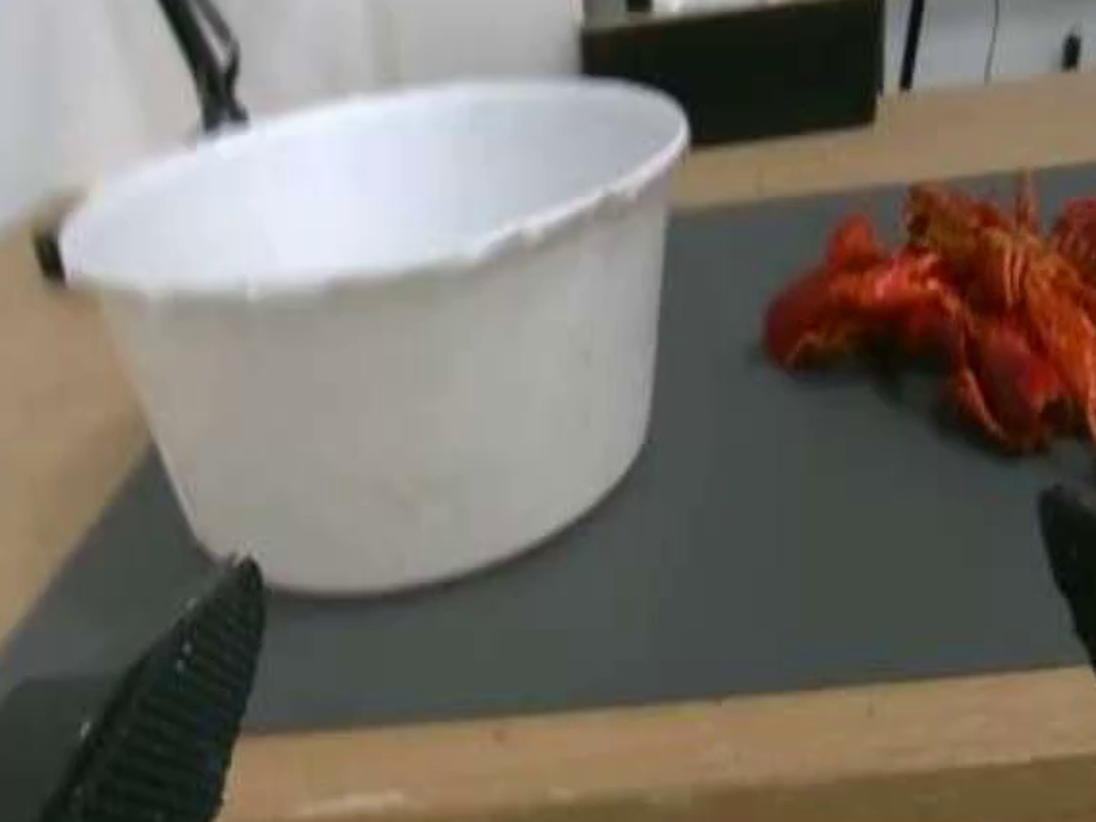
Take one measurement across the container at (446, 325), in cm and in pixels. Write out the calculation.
True size ≈ 18.8 cm
Opposite edges: (141, 405), (662, 269)
Size in the image = √((662 − 141)² + (405 − 269)²) = 538 px
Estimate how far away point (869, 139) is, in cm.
71.6
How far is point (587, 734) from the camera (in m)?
0.27
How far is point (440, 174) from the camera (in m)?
0.49
